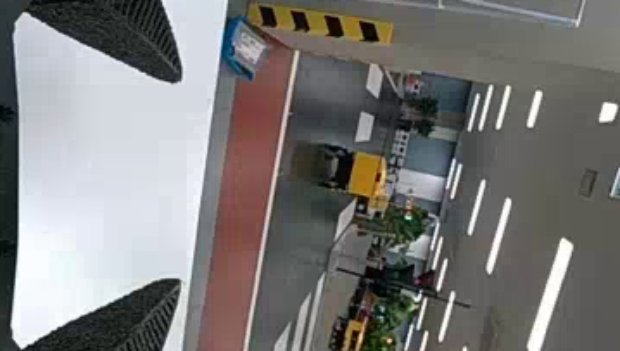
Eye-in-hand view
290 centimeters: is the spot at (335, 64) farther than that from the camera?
Yes.
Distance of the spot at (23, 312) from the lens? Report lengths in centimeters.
29 centimeters.
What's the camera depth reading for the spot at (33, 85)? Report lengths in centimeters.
26 centimeters.
